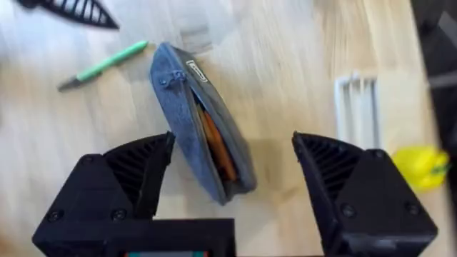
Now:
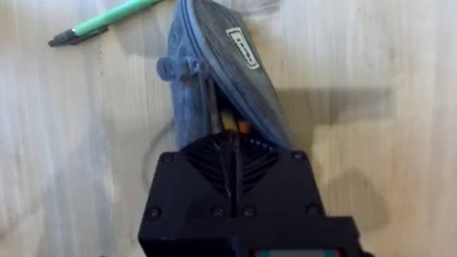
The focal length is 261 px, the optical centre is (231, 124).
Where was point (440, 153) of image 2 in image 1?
[317, 113]
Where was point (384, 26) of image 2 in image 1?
[271, 50]
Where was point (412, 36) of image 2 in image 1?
[286, 53]
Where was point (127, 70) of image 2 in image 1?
[120, 97]
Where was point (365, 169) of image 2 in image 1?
[281, 131]
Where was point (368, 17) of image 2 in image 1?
[262, 46]
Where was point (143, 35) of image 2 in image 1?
[128, 73]
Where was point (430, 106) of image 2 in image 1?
[305, 89]
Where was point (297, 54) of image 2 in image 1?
[228, 72]
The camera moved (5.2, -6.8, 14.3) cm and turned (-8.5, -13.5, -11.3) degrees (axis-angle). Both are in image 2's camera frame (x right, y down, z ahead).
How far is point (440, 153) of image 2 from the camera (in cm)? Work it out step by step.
Same point in image 1: (317, 113)
Lens distortion: small
With the camera's turn undone = (317, 113) rotated by (8.5, 13.5, 11.3) degrees = (399, 96)
Disparity in y = 96 - 153 = -57 px
Pixels from centre = 96 - 124 = -28 px
Depth = (focal length * move down - pixels from centre * move ahead) / disparity = (261 * (-6.8) - (-28) * 14.3) / (-57) = (-1774.8 - (-400.4)) / (-57) = -1374.4 / (-57) = 24.1 cm
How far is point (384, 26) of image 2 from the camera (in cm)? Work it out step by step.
Same point in image 1: (271, 50)
Lens distortion: small
With the camera's turn undone = (271, 50) rotated by (8.5, 13.5, 11.3) degrees = (362, 16)
Disparity in x = 362 - 384 = -22 px
Pixels from centre = 362 - 231 = 131 px
Depth = (focal length * move right - pixels from centre * move ahead) / disparity = (261 * 5.2 - 131 * 14.3) / (-22) = (1357.2 - 1873.3) / (-22) = -516.1 / (-22) = 23.5 cm
